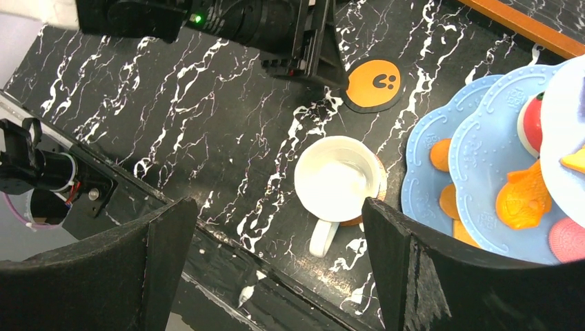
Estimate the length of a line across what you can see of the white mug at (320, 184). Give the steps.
Real span ≈ 8.1 cm
Edges: (297, 164), (357, 216)
Span in pixels = √((357 - 297)² + (216 - 164)²) = 79 px
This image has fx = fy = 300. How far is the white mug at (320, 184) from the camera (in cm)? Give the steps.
Depth = focal length · real span / span in pixels = 300 · 8.1 / 79 = 30.8 cm
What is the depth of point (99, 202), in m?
0.479
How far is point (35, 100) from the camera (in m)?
0.561
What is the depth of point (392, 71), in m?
0.408
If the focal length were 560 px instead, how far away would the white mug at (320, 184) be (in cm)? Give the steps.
Depth = focal length · real span / span in pixels = 560 · 8.1 / 79 = 57.4 cm
